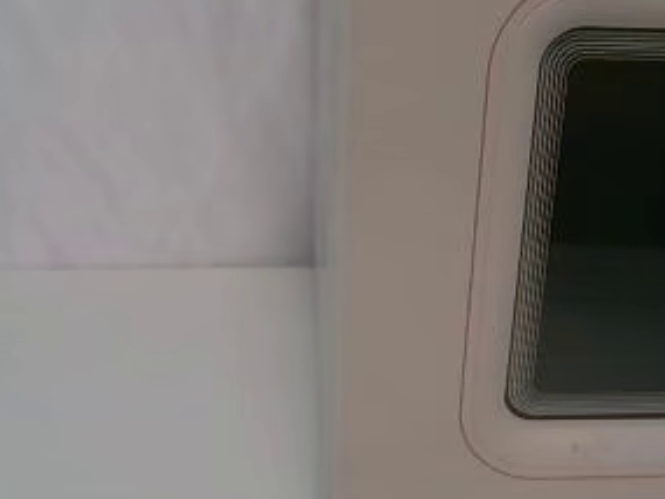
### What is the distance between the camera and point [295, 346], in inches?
About 19.6 in.

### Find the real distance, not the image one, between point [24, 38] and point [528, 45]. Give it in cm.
About 36.2 cm.

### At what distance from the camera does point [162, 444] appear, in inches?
About 16.5 in.

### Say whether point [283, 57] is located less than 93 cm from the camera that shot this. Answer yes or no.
Yes.

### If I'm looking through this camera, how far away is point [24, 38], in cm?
About 51.9 cm.

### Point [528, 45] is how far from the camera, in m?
About 0.242 m.

